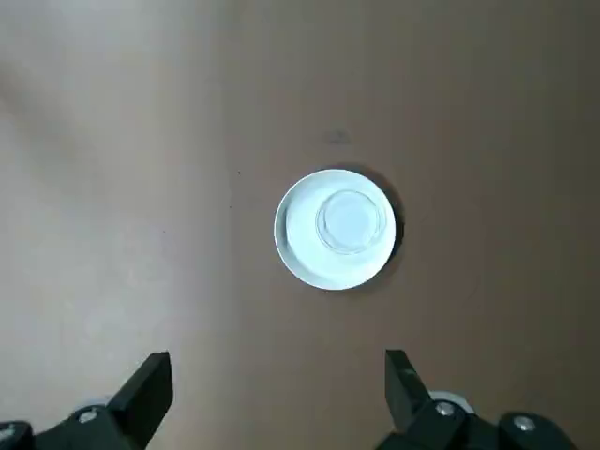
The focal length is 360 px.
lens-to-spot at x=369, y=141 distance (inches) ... 21.9
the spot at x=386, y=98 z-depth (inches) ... 21.6
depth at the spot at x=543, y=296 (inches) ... 22.2
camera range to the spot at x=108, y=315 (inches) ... 23.8
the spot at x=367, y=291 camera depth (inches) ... 22.8
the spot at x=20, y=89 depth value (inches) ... 22.7
